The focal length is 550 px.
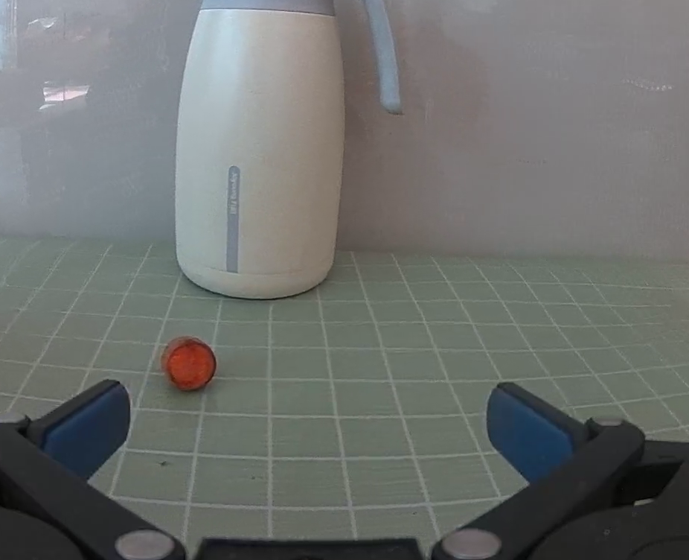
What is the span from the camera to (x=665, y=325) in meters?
0.430

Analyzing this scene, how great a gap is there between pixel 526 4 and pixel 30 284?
0.508 meters

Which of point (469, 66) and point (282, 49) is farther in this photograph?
point (469, 66)

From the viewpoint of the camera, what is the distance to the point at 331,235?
0.437m

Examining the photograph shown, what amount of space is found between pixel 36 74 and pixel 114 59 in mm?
83

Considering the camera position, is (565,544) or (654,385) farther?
(654,385)

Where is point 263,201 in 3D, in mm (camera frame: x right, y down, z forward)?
(-57, -55, 382)

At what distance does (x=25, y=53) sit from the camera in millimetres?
436

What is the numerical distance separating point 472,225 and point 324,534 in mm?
386

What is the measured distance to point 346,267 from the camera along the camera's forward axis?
48.3cm

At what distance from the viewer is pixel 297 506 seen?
0.240 m

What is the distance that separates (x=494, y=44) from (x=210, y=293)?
342 mm

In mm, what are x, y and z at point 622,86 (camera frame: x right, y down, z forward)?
(293, -198, 503)

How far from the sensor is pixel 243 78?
355 mm

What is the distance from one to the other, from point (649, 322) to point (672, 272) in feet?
0.537

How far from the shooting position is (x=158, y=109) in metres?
0.475

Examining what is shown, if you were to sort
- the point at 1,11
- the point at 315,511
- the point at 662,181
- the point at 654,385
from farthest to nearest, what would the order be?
the point at 662,181 > the point at 1,11 > the point at 654,385 > the point at 315,511

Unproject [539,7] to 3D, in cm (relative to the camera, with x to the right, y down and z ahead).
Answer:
(19.1, -25.9, 46.6)

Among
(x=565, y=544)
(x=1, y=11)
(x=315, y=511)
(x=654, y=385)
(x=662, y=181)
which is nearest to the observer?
(x=565, y=544)

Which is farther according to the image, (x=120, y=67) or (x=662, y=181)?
(x=662, y=181)

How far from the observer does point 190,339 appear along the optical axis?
11.83 inches

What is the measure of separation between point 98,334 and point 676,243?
2.018 feet

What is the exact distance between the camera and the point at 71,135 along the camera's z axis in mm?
474
